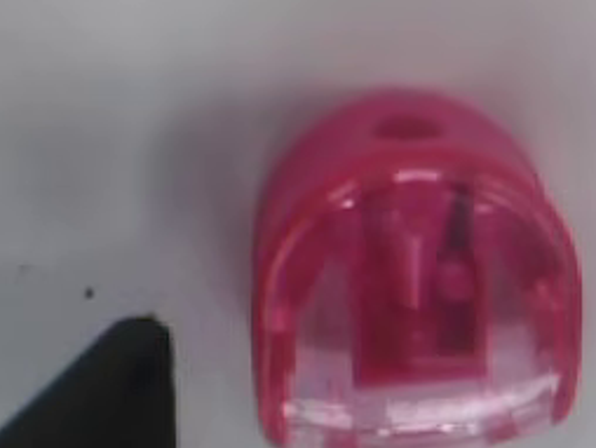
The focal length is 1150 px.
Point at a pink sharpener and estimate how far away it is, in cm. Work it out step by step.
Pixel: (414, 275)
Opposite edges: (252, 273), (580, 273)
Size in pixels = 580 - 252 = 328 px
Physical size ≈ 3.5 cm
Depth = focal length · physical size / size in pixels = 1150 · 3.5 / 328 = 12.3 cm
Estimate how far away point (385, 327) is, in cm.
12.2
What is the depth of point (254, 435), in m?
0.14
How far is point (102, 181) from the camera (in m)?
0.13
